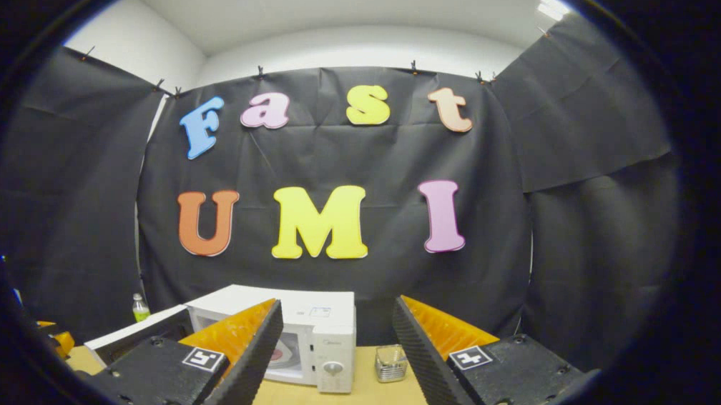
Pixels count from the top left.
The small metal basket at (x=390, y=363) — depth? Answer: 458 millimetres
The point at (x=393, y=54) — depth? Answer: 1093 millimetres
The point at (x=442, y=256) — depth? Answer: 835 millimetres
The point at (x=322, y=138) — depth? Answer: 928 millimetres
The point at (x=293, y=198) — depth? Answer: 871 millimetres
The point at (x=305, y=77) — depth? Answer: 982 millimetres
